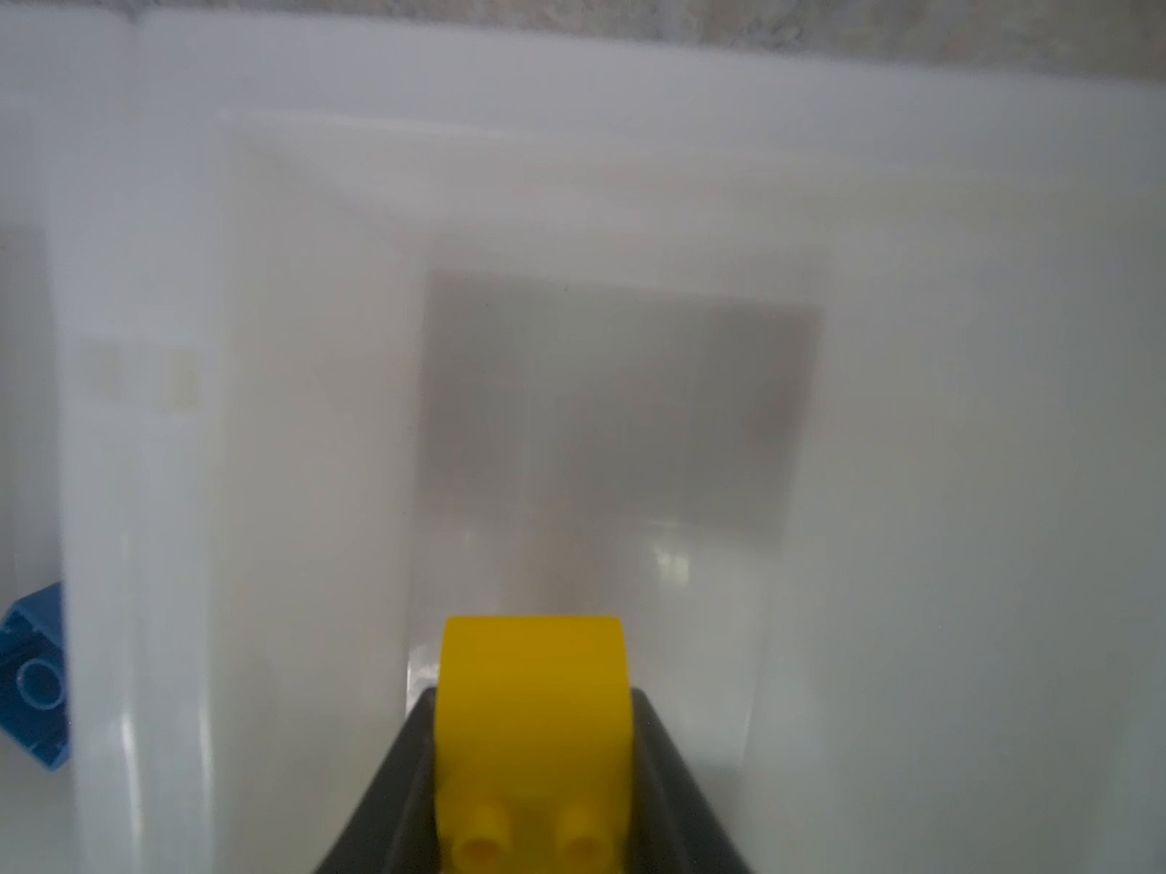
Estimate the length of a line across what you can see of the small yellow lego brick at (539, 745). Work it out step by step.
True size ≈ 3.0 cm
Edges: (435, 745), (631, 745)
Size in the image = 631 - 435 = 196 px
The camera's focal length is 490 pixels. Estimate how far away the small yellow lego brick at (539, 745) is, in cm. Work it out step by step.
Distance = focal length · true size / size in the image = 490 · 3.0 / 196 = 7.5 cm
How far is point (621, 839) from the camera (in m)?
0.074
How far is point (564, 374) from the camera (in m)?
0.127
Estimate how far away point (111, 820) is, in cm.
6.3
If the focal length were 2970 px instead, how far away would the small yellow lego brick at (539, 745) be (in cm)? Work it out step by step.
Distance = focal length · true size / size in the image = 2970 · 3.0 / 196 = 45.5 cm
